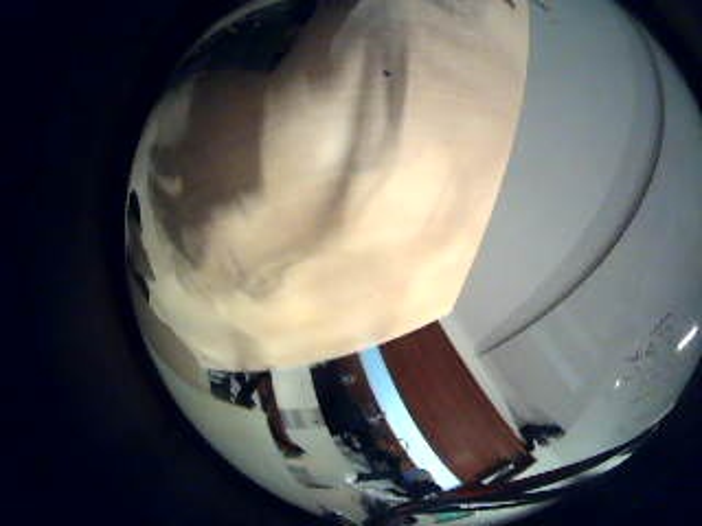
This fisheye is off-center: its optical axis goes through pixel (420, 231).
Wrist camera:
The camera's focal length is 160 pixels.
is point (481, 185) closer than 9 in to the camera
yes
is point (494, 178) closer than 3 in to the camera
no
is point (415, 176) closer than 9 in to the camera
yes
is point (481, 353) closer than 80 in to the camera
yes
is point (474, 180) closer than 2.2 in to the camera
no
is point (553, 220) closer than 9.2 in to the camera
no
